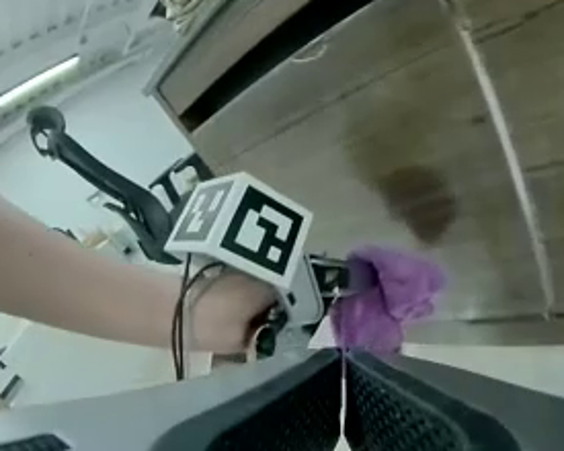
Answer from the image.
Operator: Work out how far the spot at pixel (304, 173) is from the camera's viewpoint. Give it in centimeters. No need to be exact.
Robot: 38 cm
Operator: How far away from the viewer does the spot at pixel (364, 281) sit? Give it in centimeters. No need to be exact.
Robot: 29 cm
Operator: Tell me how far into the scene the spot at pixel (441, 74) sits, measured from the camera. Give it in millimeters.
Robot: 212 mm
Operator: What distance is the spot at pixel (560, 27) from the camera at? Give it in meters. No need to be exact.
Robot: 0.14 m
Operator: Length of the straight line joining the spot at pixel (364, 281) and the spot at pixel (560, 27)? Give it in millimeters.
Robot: 273 mm
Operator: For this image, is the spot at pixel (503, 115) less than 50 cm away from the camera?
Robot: yes
